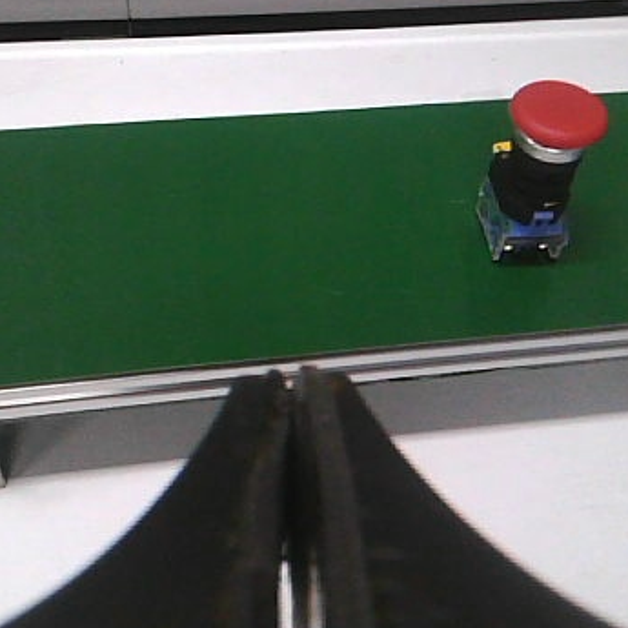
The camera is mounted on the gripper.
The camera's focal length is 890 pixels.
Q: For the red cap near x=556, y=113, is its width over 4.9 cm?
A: Nope
